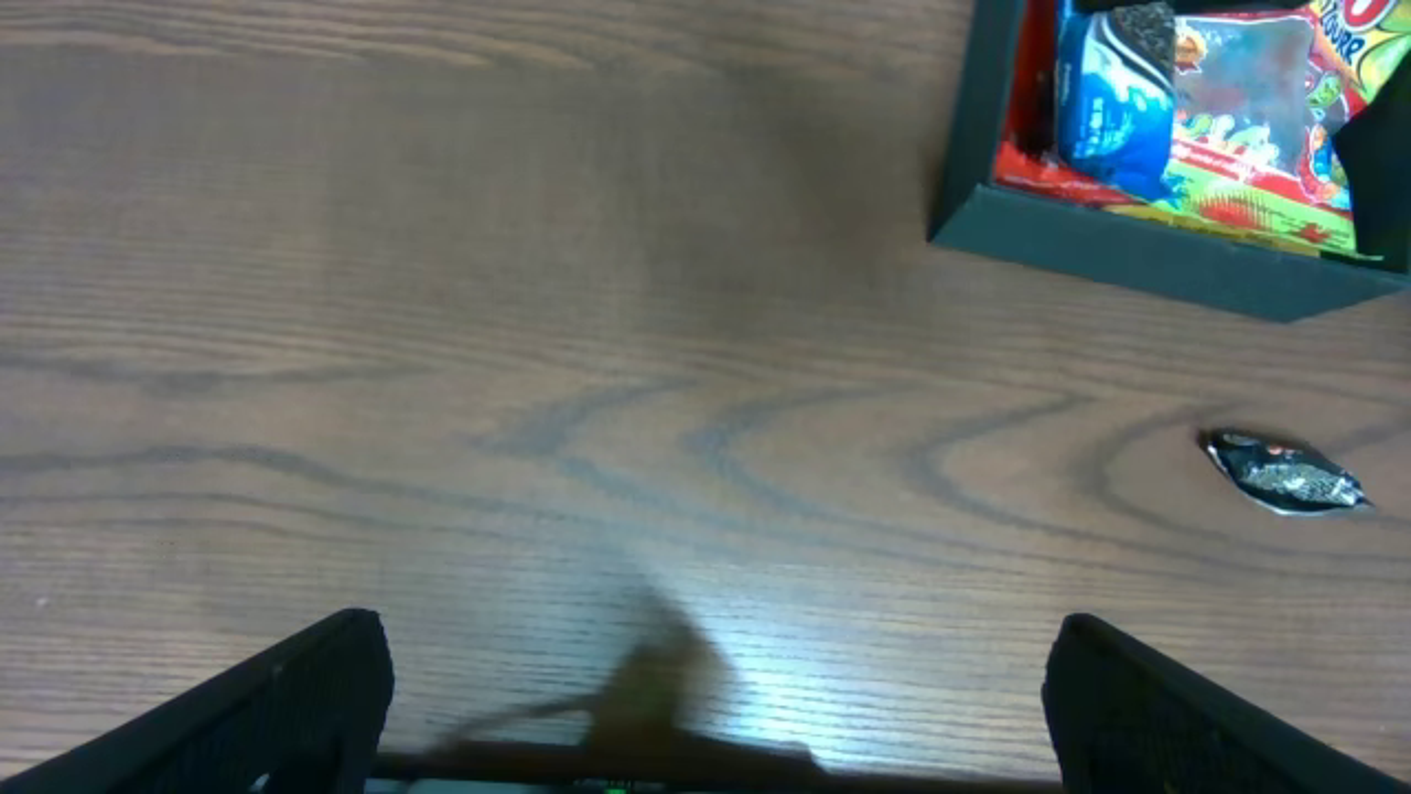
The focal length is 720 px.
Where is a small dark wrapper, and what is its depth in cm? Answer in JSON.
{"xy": [1275, 470], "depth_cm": 37.1}
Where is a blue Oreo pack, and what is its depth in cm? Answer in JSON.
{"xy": [1114, 89], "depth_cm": 32.2}
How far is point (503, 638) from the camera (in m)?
0.375
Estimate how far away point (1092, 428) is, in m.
0.387
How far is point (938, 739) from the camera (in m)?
0.368
